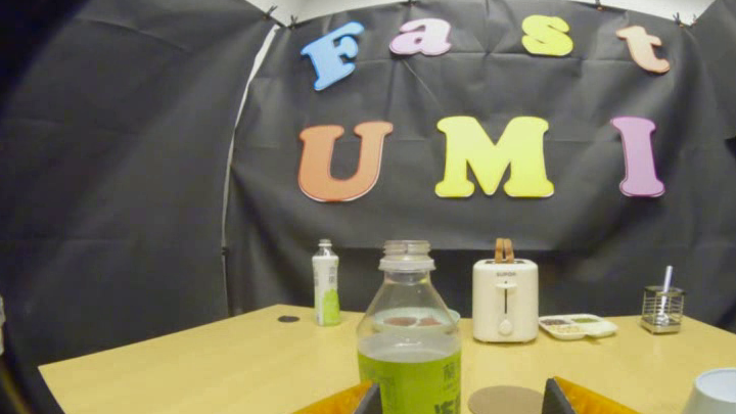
Quick one: the small white-and-green bottle near column 327, row 283 or the cream toaster near column 506, row 300, which is farther out from the camera? Format: JSON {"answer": "small white-and-green bottle"}
Taking 40 centimeters as the threshold, is the round brown coaster near column 506, row 403 beyond it from the camera? Format: JSON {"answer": false}
what is distance of the flat white tray near column 579, row 325 to the camera
Use centimeters. Format: JSON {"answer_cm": 50.7}
State how much farther from the camera the surface at column 296, row 37 is than the surface at column 346, row 137. Use centimeters. Format: JSON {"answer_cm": 16.3}
how far away is the surface at column 556, row 70 from the camera in this shot
Use centimeters. Format: JSON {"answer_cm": 88.5}
what is distance between the flat white tray near column 579, row 325 and the small white-and-green bottle near column 327, row 283
Use centimeters. Format: JSON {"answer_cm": 54.9}
how far away is the surface at column 325, row 196 from the camera in this shot
Use centimeters. Format: JSON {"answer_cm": 101.5}
